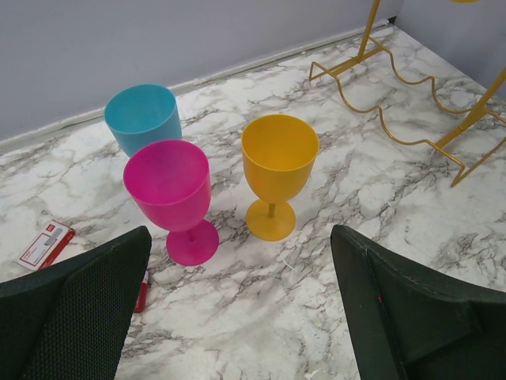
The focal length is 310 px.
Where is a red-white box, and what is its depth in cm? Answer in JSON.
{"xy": [55, 235], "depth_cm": 42.8}
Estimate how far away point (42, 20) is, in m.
0.451
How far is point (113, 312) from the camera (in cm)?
10.9
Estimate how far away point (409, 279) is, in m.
0.081
